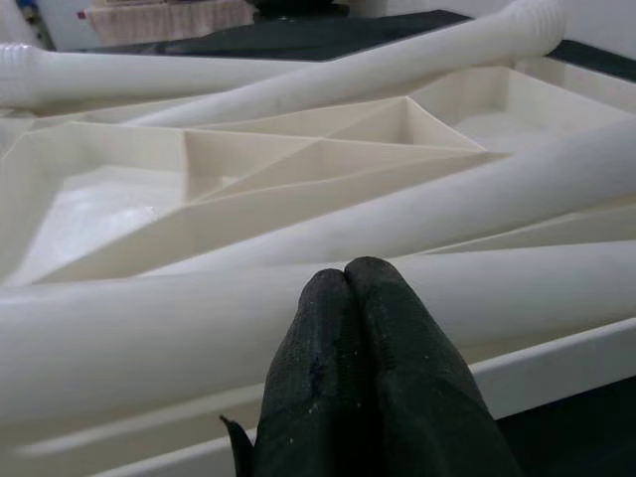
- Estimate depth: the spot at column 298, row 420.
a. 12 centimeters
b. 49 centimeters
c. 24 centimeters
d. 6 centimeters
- d
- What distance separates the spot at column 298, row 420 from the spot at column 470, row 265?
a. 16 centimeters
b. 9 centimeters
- b
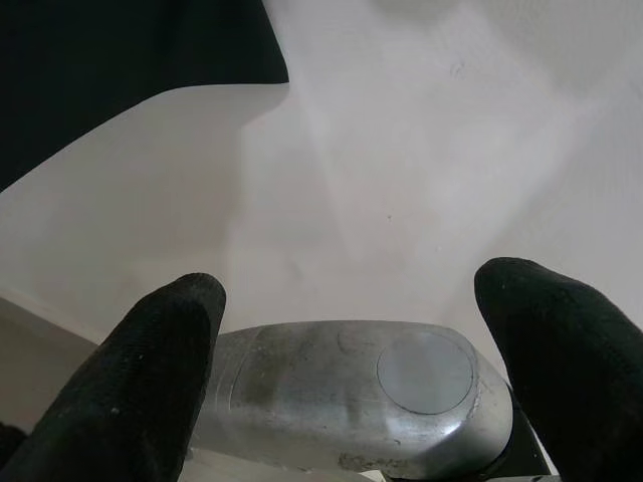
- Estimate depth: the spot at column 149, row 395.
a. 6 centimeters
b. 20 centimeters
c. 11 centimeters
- a
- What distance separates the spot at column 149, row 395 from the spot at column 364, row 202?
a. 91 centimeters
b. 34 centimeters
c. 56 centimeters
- b
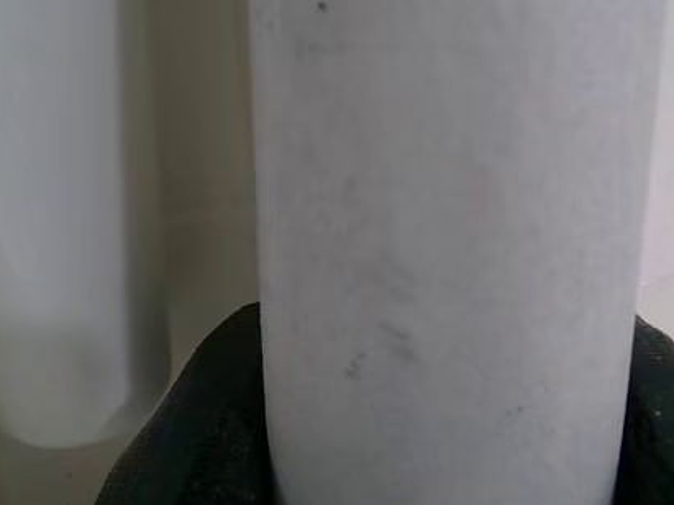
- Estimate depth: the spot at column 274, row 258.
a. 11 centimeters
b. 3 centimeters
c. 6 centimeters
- c
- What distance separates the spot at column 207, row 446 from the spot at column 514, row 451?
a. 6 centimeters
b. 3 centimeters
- b
